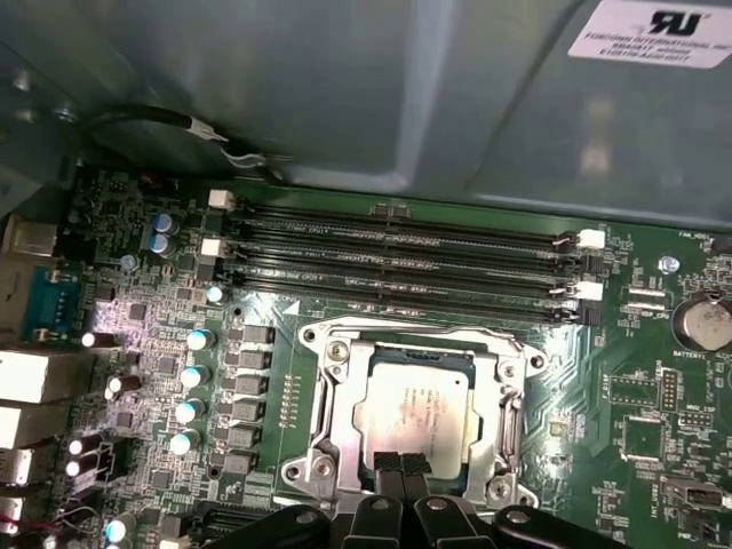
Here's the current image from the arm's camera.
How far does point 556,182 lie from the point of view of this shot? Reply in plain English. It's 0.164 m away.
In this photo, does point 422,253 lie less than 0.1 m from the point the shot was taken from? No.
Is point 102,252 in front of point 459,56, as seen from the camera? No.
What's the camera's distance to point 206,184? Reply in plain English. Roughly 0.198 m.
How far does point 440,44 lie from the point of view of this shot? Reply in plain English. Depth: 0.097 m.
Give the depth of point 711,504 relative to the camera. Reply in plain English. I'd say 0.165 m.
